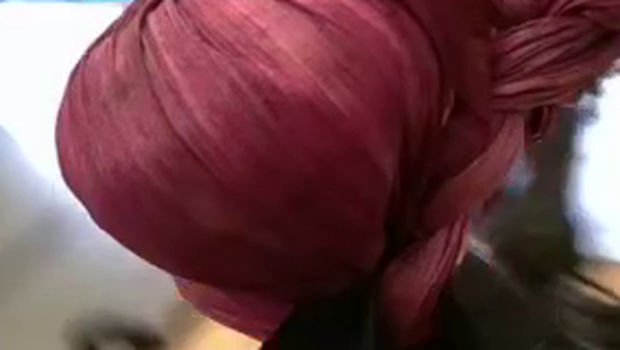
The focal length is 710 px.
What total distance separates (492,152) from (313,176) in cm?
2.6

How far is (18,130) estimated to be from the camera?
379.2cm

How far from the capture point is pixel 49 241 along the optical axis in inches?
106.79

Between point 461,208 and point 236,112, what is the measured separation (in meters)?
0.033

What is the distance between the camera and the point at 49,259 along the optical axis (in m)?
2.594

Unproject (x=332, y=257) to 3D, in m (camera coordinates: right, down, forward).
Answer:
(0.003, 0.010, 0.090)

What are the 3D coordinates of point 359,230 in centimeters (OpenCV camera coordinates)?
(0.6, 0.7, 8.9)

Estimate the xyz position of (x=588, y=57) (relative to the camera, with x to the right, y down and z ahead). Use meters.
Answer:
(0.037, -0.016, 0.093)

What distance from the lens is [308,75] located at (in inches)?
3.31

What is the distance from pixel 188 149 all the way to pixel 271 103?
0.012m

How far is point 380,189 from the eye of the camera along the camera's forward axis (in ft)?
0.287

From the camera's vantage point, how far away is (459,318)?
0.269 ft

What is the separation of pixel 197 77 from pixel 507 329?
46 millimetres

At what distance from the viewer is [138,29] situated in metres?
0.092

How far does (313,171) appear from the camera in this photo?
8.5 cm

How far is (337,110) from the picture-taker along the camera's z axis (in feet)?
0.276

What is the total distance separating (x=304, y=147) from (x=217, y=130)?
0.42 inches
